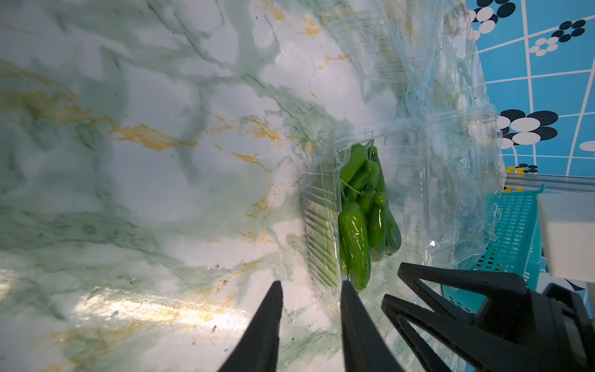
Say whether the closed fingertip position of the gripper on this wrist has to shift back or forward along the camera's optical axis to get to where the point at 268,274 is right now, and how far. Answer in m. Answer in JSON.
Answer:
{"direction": "forward", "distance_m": 0.073}

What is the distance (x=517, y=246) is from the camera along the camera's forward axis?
368 millimetres

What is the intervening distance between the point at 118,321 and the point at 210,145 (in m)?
0.104

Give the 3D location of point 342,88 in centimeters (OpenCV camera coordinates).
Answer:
(3.4, -7.9, 20.3)

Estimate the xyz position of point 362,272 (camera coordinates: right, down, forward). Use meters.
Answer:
(0.047, 0.078, 0.178)

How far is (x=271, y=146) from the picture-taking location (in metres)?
0.162

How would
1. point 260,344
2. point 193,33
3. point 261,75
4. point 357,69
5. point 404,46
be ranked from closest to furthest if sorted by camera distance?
point 260,344 → point 193,33 → point 261,75 → point 357,69 → point 404,46

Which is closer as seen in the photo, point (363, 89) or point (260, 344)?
point (260, 344)

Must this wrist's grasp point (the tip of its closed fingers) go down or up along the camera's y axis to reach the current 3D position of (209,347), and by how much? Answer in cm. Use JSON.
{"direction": "down", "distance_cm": 6.2}

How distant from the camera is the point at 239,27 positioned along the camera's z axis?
0.141 m

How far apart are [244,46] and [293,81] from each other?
0.140 feet

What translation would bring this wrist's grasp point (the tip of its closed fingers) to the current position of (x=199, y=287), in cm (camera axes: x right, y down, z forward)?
(-7.1, 1.9, 4.2)

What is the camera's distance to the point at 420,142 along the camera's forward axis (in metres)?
0.307

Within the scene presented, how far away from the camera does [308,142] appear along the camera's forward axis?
0.601 ft

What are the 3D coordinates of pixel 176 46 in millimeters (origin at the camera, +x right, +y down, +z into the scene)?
(-76, -70, 121)

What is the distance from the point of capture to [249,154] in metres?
0.152

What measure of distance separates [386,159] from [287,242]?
0.514 feet

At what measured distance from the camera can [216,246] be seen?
0.142 metres

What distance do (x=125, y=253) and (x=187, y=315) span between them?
0.054m

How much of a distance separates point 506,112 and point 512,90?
6.9 cm

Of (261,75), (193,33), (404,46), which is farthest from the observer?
(404,46)

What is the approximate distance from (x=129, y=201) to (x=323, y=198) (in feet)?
0.428

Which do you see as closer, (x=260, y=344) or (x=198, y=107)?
(x=260, y=344)

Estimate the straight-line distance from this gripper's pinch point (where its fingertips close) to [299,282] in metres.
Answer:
0.102

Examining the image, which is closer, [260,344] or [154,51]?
[260,344]

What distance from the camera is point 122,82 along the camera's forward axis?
0.108 meters

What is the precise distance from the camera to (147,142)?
116mm
